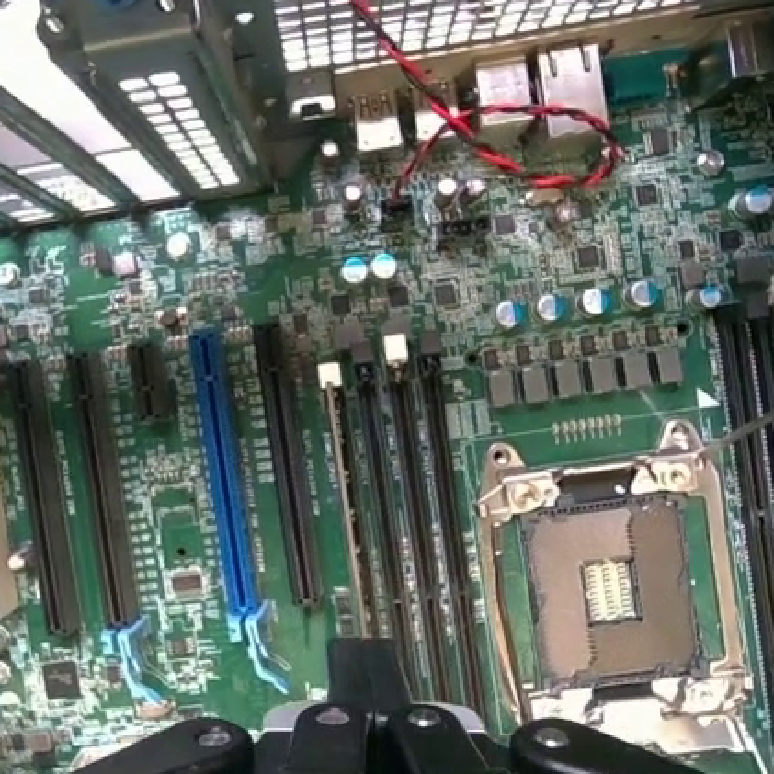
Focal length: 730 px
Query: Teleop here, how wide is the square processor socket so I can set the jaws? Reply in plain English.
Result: In reality, the square processor socket is 4.9 cm wide.
